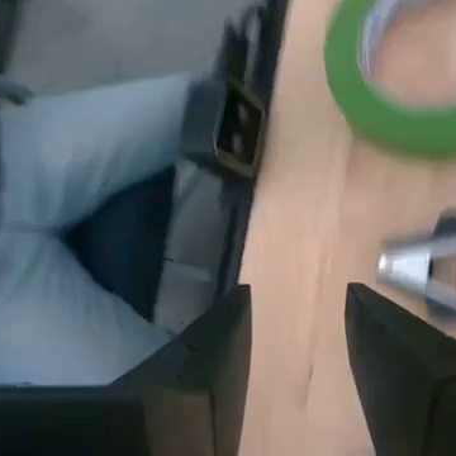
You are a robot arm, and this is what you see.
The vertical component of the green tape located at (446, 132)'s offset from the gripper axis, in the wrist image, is 31 mm up.
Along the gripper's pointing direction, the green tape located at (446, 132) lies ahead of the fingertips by 105 mm.
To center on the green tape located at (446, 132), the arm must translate right.
